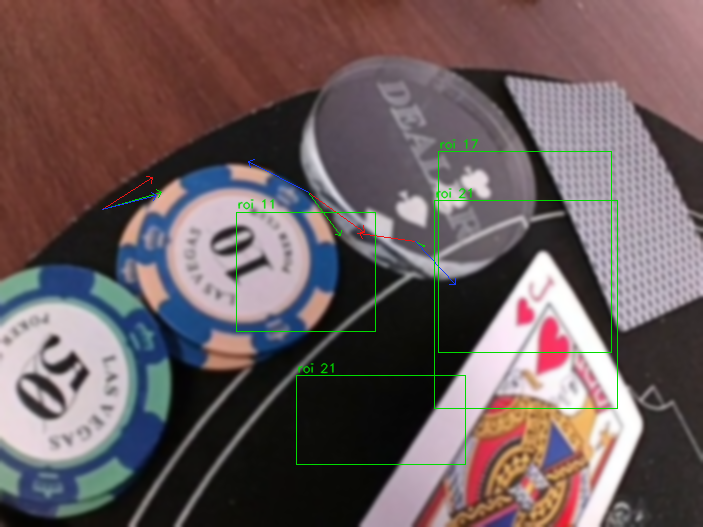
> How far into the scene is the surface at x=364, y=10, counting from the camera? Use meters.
0.163
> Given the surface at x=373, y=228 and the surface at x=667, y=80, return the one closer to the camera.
surface at x=373, y=228
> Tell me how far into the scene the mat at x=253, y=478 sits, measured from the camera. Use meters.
0.096
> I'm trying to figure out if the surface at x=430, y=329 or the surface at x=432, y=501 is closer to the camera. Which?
surface at x=432, y=501
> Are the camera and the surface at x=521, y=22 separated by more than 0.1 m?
Yes
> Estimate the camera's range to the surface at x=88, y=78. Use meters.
0.120
